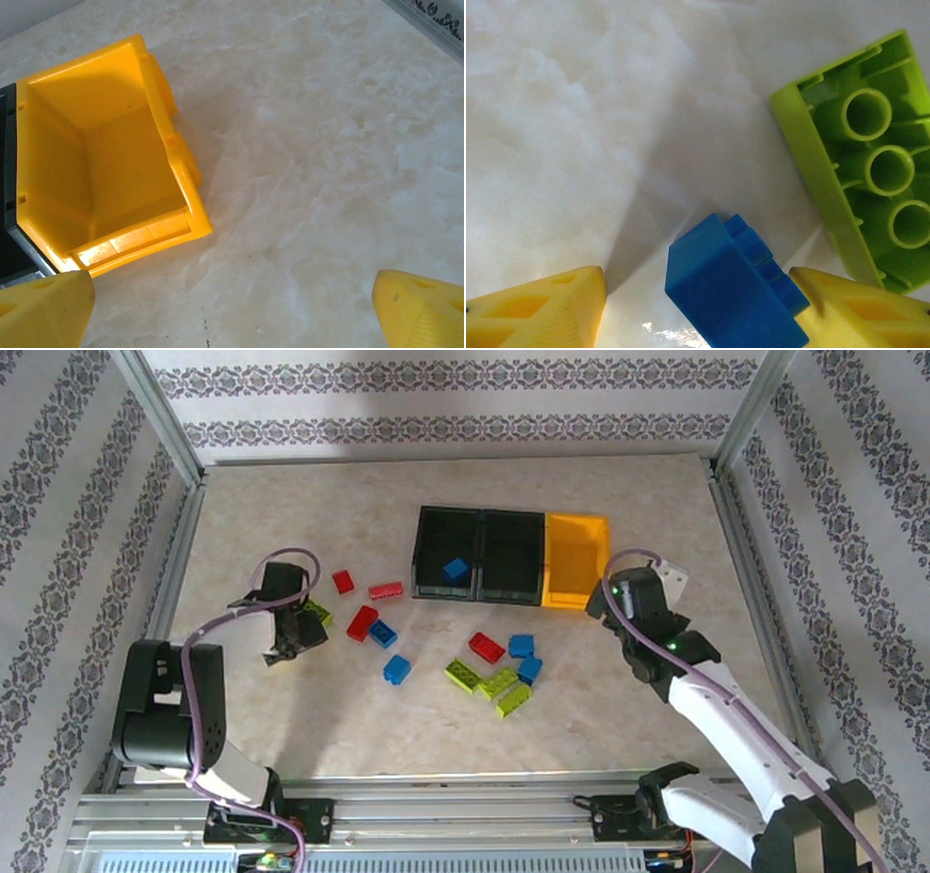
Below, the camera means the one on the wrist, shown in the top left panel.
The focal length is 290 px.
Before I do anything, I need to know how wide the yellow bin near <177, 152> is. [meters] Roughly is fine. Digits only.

0.12

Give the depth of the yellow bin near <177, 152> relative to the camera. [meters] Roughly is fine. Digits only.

0.20

